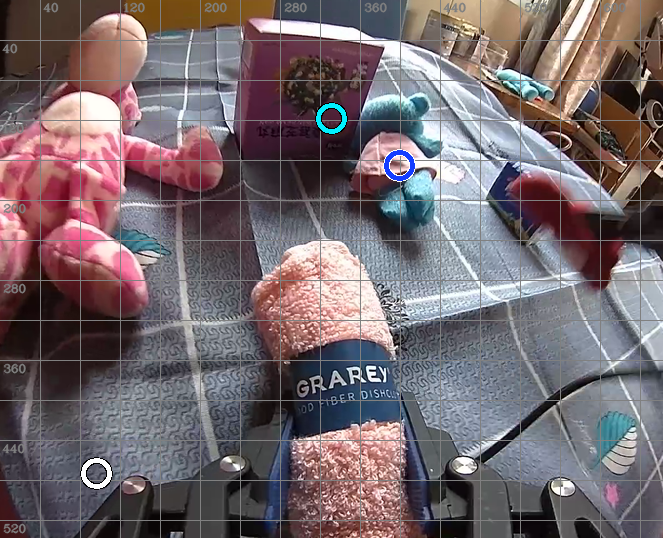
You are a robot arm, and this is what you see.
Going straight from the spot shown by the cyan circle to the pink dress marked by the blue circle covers 7.4 centimeters.
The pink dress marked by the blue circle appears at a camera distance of 25.5 centimeters.
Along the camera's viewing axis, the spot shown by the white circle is 9.8 centimeters out.
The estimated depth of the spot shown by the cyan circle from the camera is 27.0 centimeters.
